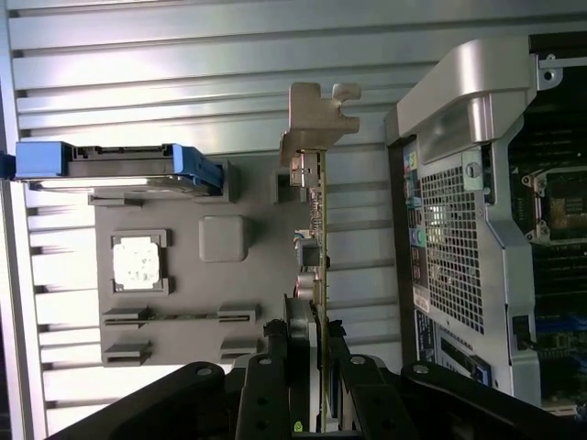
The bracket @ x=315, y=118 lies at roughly 5.0 in from the camera.
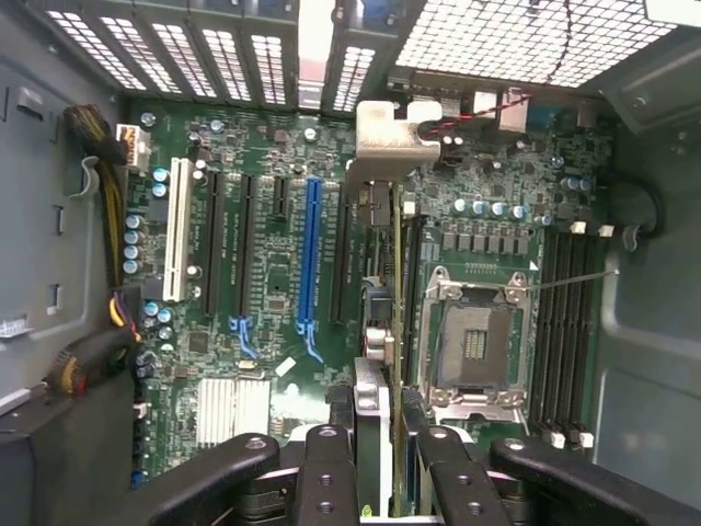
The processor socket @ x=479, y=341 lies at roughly 11.5 in from the camera.
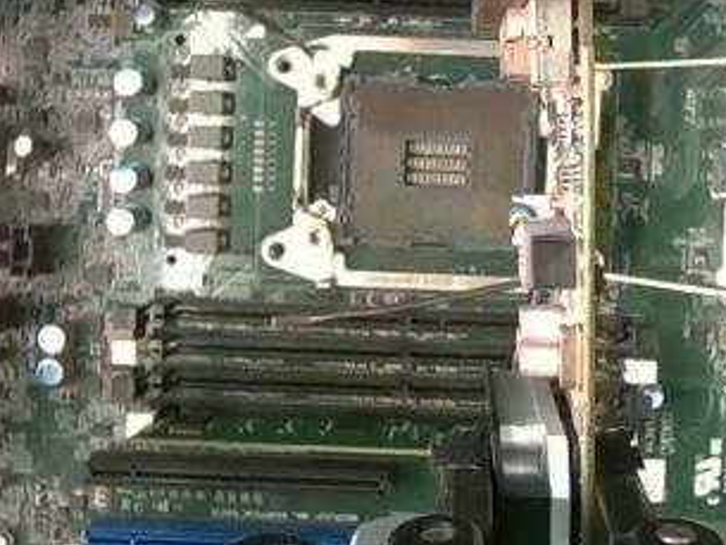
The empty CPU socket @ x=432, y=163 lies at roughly 11.0 in from the camera.
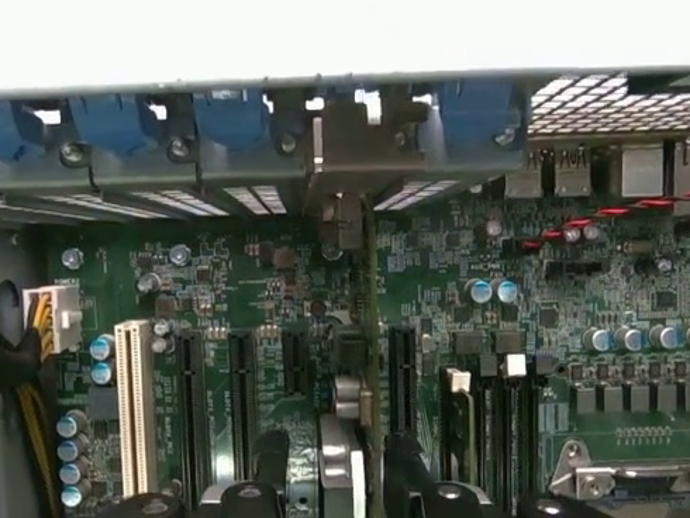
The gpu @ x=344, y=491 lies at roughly 5.5 in from the camera.
